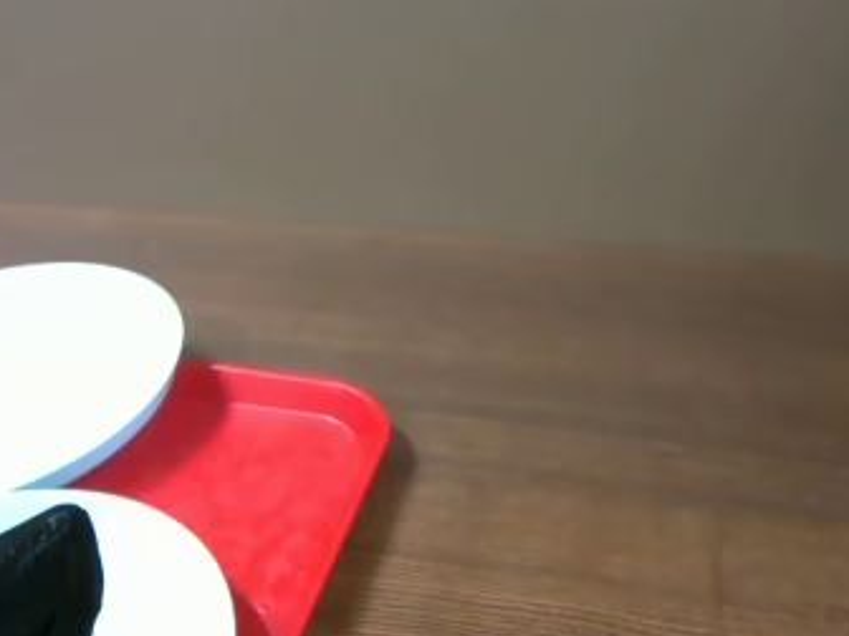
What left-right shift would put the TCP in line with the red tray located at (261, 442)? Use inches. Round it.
left: 4 inches
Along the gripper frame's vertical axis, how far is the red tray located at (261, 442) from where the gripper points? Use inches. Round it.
down: 7 inches
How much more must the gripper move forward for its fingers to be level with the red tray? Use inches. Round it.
about 10 inches
